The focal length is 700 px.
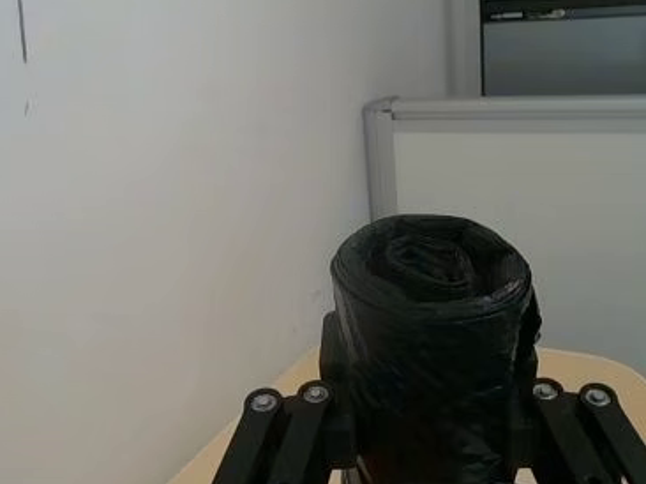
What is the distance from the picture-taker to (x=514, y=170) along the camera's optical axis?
699mm

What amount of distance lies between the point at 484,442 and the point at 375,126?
614 millimetres

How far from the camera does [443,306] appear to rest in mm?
143

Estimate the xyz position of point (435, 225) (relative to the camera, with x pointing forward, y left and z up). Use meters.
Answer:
(0.163, -0.027, 0.004)

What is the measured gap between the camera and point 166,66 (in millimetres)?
472

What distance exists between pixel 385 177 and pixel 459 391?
0.624 metres

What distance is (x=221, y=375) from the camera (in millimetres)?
562

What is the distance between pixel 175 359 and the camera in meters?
0.511

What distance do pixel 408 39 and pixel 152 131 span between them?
445 mm

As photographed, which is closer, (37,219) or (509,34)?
(37,219)

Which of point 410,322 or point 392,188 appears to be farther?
point 392,188

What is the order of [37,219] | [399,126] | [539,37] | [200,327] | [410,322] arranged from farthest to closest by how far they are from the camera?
1. [539,37]
2. [399,126]
3. [200,327]
4. [37,219]
5. [410,322]

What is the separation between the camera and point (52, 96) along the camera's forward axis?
0.396 m

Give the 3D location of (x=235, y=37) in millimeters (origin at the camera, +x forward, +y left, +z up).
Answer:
(534, 63, 151)

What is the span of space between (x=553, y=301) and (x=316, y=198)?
28.1 centimetres

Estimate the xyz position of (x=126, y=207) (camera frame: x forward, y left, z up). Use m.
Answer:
(0.454, 0.122, 0.021)

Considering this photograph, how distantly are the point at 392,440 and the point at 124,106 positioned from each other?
0.344m

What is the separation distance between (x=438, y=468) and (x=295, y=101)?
49.9 centimetres

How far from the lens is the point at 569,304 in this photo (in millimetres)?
723

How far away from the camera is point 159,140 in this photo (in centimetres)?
47.3

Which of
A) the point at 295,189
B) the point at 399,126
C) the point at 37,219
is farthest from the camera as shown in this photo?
the point at 399,126

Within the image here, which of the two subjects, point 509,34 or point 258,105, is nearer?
point 258,105

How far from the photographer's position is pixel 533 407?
0.493 ft
